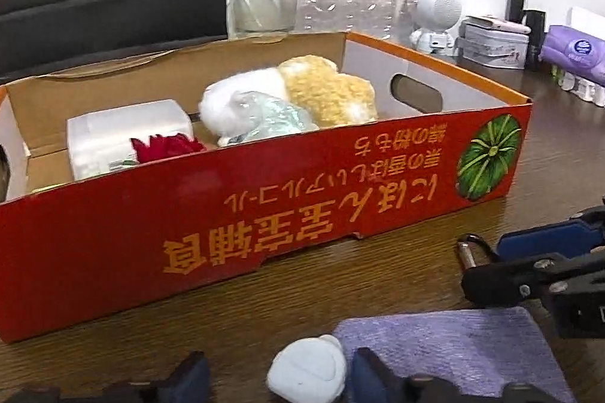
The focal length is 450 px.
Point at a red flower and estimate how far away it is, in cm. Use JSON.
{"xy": [159, 146], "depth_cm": 22.5}
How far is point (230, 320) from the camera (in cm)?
19.8
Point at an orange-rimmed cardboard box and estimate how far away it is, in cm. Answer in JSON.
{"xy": [49, 251], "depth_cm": 16.4}
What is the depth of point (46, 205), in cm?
15.2
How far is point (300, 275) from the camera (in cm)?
22.3
